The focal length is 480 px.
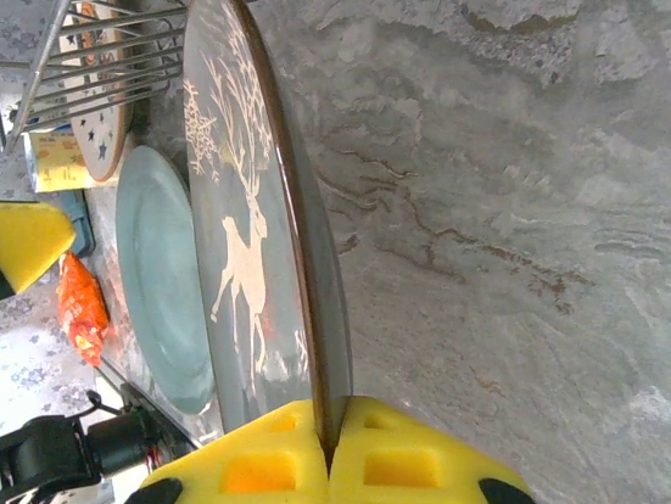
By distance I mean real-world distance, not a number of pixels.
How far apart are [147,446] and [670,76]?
569 millimetres

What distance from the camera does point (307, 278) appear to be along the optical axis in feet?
0.246

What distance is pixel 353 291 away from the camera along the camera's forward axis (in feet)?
0.754

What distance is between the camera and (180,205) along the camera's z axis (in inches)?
14.71

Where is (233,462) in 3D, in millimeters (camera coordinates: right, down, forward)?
(-15, 31, 71)

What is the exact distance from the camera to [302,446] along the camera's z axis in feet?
0.239

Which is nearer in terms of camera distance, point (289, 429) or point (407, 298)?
point (289, 429)

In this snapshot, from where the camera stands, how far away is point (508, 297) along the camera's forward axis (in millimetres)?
166

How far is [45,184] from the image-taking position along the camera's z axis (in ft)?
1.867

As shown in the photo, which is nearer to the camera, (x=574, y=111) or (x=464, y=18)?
(x=574, y=111)

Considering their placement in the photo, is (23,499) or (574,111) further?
(23,499)

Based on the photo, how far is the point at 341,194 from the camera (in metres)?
0.225

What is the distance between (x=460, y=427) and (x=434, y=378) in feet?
0.071

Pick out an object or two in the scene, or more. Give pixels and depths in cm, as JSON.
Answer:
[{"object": "orange packet", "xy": [82, 312], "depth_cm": 63.7}]

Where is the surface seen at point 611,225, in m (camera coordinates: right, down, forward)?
(0.079, -0.007, 0.136)

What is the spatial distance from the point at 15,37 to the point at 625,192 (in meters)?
0.859

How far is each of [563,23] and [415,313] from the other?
4.60 inches

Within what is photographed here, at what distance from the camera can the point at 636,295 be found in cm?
13.4
